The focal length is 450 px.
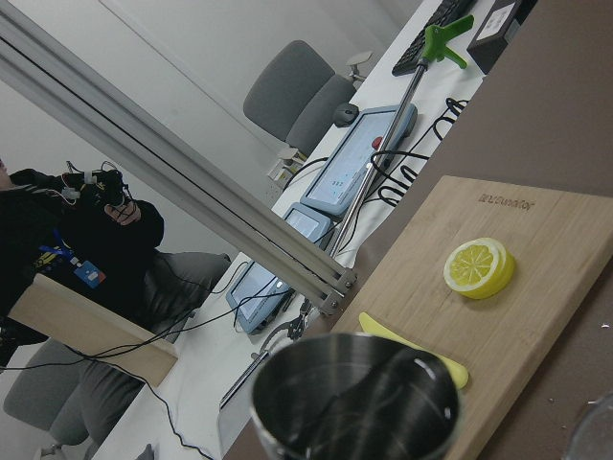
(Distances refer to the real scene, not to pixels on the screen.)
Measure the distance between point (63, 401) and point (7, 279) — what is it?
4.575 ft

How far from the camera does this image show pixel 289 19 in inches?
97.73

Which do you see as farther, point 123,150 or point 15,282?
point 15,282

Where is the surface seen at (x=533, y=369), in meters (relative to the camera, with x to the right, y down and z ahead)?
(0.180, 0.109, 0.355)

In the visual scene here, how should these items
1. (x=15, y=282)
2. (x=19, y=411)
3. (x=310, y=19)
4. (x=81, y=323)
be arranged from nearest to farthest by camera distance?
(x=15, y=282) → (x=81, y=323) → (x=19, y=411) → (x=310, y=19)

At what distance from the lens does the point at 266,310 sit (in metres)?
0.91

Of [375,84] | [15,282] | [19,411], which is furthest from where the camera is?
[19,411]

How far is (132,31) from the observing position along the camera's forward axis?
216.4 centimetres

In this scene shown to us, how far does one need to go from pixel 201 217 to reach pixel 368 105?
83.9 cm

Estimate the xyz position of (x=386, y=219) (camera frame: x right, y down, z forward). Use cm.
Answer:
(11.3, -1.8, 63.5)

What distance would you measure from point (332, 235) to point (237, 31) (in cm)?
184.9

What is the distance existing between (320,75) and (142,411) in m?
1.57

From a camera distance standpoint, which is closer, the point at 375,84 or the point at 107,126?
the point at 107,126

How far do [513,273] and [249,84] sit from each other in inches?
88.80

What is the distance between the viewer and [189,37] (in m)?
2.27

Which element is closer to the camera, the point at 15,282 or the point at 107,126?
the point at 107,126

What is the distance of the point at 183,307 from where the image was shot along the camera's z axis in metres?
1.37

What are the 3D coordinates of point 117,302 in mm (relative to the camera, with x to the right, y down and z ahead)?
(-609, 224, 1431)

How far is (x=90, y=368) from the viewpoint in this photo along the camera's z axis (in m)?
1.37

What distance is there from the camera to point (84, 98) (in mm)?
435

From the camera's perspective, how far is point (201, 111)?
7.717 feet

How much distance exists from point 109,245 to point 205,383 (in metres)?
0.67

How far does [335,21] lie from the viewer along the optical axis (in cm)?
259.7
